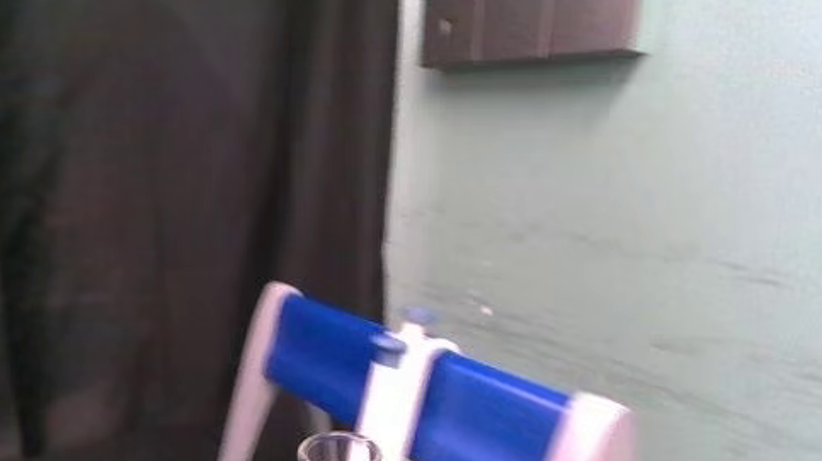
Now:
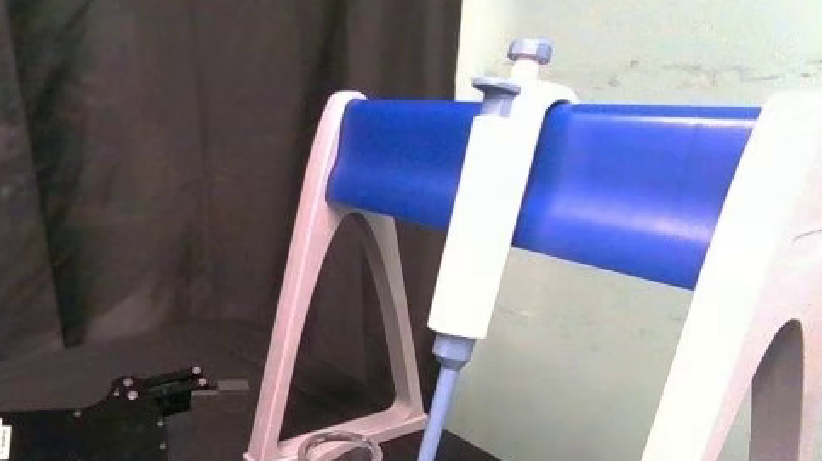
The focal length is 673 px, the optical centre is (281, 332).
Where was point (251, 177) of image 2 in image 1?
[202, 301]
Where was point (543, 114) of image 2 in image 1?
[429, 364]
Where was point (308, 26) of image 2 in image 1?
[257, 171]
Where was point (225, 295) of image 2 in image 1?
[176, 404]
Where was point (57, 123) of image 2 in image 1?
[25, 260]
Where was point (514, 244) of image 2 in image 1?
[410, 458]
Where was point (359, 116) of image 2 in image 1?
[293, 312]
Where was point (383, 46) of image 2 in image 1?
[324, 189]
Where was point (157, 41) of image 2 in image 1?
[120, 187]
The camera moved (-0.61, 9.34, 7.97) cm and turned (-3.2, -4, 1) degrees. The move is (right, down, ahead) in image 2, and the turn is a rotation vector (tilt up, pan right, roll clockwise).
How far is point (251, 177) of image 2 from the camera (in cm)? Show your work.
In image 1: (202, 301)
Lens distortion: small
Corrected for the turn = (202, 301) rotated by (3.2, 4, -1) degrees = (248, 264)
Shift in y = 264 - 177 = 87 px
Pixels from centre = 264 - 332 = -68 px
Depth = (focal length * move down - pixels from centre * move ahead) / shift = (673 * 9.34 - (-68) * 7.97) / 87 = (6285.82 - (-541.96)) / 87 = 6827.78 / 87 = 78.5 cm
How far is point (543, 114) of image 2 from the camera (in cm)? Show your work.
In image 1: (429, 364)
Lens distortion: small
Corrected for the turn = (429, 364) rotated by (3.2, 4, -1) degrees = (479, 324)
Shift in y = 324 - 114 = 210 px
Pixels from centre = 324 - 332 = -8 px
Depth = (focal length * move down - pixels from centre * move ahead) / shift = (673 * 9.34 - (-8) * 7.97) / 210 = (6285.82 - (-63.76)) / 210 = 6349.58 / 210 = 30.2 cm
